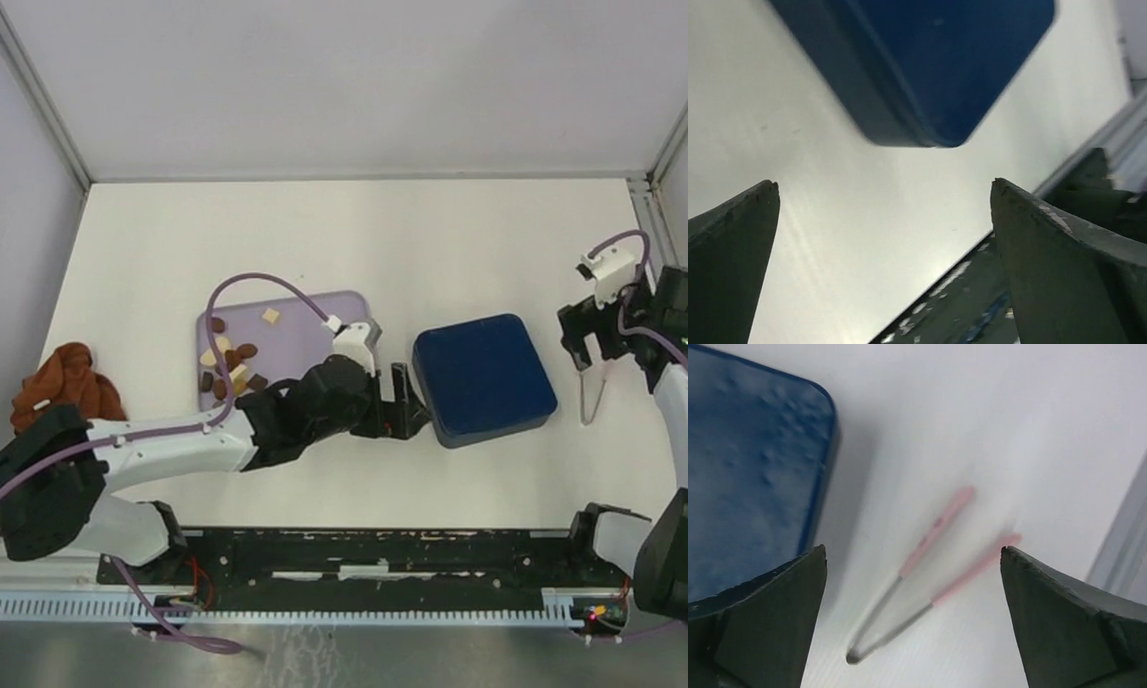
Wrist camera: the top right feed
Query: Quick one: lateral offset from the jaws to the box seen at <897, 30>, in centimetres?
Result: Estimate: 0.8 centimetres to the right.
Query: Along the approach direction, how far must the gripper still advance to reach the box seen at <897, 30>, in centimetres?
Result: Still 9.2 centimetres.
